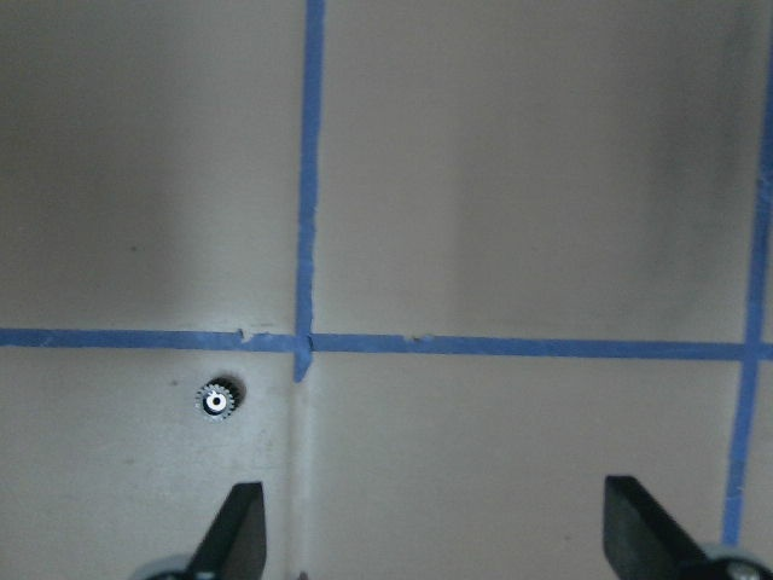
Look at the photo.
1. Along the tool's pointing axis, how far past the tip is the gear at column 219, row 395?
about 148 mm
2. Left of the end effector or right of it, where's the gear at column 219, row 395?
left
